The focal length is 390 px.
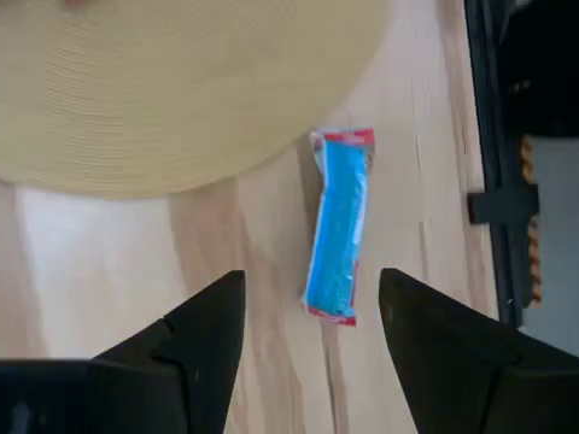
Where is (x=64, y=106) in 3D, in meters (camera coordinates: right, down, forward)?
(-0.138, -0.068, 0.235)

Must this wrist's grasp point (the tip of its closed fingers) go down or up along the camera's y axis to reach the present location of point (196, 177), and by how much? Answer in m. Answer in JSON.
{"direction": "up", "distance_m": 0.046}

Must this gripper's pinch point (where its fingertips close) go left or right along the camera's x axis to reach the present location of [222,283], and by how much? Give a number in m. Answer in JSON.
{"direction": "left", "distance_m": 0.024}

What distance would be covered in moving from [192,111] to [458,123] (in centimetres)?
19.4

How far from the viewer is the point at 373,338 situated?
286 mm

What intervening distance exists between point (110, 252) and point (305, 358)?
0.493ft

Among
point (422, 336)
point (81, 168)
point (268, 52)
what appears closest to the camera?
point (422, 336)

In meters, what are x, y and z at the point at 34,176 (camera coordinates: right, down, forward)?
(-0.156, -0.025, 0.233)

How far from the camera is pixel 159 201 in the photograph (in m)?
0.250

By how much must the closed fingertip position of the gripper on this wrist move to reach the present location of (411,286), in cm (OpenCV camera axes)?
(2.1, -0.4, -1.7)

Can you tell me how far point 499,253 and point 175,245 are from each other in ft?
0.795

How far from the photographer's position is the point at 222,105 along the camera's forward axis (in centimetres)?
25.5

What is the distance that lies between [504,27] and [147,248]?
0.305 meters

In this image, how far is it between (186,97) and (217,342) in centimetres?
20.9

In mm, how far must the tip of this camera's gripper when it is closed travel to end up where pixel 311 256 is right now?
141

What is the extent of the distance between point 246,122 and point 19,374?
0.237 meters

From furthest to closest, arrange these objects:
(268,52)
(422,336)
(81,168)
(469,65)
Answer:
(469,65), (268,52), (81,168), (422,336)

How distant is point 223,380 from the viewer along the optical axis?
81 millimetres

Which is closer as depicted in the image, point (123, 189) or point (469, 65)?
point (123, 189)

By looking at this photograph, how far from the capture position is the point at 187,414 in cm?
6.0

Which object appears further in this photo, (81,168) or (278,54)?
(278,54)

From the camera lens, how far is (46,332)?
238 mm

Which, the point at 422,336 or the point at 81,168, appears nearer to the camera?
the point at 422,336

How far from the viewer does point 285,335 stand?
271mm

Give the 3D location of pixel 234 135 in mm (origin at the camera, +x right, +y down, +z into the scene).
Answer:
(-36, -54, 257)

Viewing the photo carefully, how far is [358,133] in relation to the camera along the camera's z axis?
26.2 centimetres

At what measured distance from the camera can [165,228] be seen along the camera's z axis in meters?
0.252
